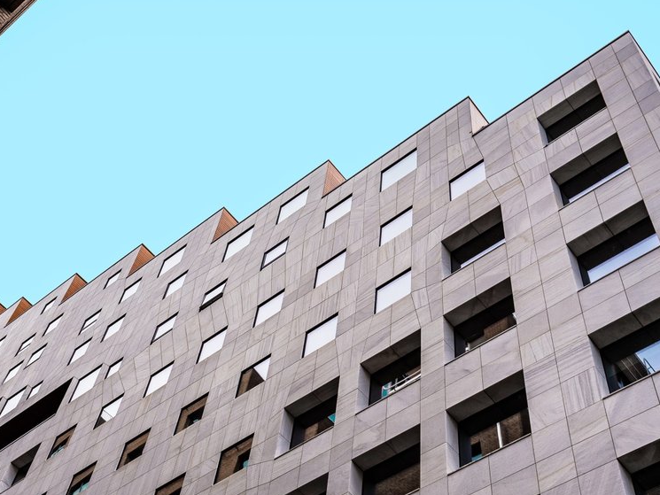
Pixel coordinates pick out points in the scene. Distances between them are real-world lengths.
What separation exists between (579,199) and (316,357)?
8.73m

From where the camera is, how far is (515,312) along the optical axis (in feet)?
75.3

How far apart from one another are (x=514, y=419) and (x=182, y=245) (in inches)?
1190

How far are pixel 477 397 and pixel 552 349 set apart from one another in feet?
6.52

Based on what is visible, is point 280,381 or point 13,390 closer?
point 280,381

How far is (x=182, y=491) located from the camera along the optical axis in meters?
26.6

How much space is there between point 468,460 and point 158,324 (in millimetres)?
23016

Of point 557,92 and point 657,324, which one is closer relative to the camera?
point 657,324

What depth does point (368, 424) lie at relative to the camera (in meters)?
23.1

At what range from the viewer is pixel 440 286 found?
86.0 feet

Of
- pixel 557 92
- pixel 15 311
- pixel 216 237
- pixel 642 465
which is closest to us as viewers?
pixel 642 465

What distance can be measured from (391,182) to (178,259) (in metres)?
15.5

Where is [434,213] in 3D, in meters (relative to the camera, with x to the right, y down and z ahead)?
(3.38, -1.08, 30.51)

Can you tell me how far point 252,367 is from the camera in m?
30.4

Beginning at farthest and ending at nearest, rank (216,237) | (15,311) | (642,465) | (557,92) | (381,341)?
(15,311)
(216,237)
(557,92)
(381,341)
(642,465)

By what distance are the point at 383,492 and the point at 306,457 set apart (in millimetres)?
2775

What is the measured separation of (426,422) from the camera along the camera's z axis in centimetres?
2169

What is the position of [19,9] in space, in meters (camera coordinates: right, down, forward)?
(-6.65, -5.10, 20.03)

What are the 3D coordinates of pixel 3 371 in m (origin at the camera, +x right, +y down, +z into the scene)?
(-18.42, 6.99, 52.20)

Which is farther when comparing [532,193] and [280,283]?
[280,283]

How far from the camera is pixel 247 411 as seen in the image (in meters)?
28.0

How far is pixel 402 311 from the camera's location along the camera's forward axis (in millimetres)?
26471

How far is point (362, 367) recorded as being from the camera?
25608 millimetres
